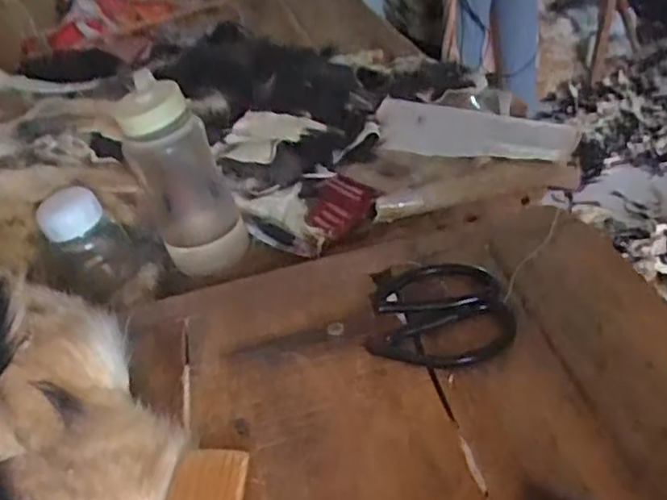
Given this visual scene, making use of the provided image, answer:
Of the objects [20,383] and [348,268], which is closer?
[20,383]

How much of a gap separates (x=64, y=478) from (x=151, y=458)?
5.1 centimetres

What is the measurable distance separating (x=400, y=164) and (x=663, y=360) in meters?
0.371

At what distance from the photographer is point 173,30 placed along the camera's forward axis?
129.6 cm

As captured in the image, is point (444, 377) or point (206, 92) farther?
point (206, 92)

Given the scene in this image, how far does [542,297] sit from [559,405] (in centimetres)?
9.2

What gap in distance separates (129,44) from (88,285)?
0.730 meters

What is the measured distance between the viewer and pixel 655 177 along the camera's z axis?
75.43 inches

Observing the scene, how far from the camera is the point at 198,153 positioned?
607 mm

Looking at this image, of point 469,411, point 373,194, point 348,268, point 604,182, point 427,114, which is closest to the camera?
point 469,411

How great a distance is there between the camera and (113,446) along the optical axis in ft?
1.322

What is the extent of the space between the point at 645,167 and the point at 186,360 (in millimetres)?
1829

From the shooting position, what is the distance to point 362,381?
0.453 m

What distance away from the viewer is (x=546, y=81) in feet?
6.952

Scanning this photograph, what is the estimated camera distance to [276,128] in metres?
0.703

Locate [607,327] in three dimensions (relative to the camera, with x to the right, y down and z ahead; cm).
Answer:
(19.3, 5.5, 44.3)

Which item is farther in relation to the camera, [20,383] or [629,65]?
[629,65]

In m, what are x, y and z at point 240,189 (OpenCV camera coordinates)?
(-0.103, -0.066, 0.696)

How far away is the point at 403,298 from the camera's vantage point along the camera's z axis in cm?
49.8

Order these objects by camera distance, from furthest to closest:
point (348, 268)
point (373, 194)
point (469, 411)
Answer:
point (373, 194), point (348, 268), point (469, 411)

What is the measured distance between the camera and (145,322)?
21.15 inches

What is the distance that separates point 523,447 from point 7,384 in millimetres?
336

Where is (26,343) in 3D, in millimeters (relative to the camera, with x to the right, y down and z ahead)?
(-219, 67, 449)
